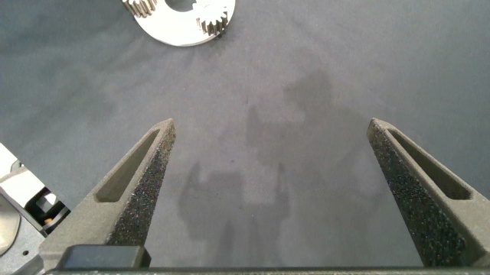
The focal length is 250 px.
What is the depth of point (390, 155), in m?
0.10
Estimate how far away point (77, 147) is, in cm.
30.0
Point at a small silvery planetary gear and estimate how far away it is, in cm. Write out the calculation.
Position in the image: (169, 24)
Opposite edges: (138, 23), (228, 23)
Size in pixels = 228 − 138 = 90 px
Real size ≈ 11.7 cm
Distance = focal length × real size ÷ size in pixels = 250 × 11.7 ÷ 90 = 32.5 cm
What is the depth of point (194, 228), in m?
0.30
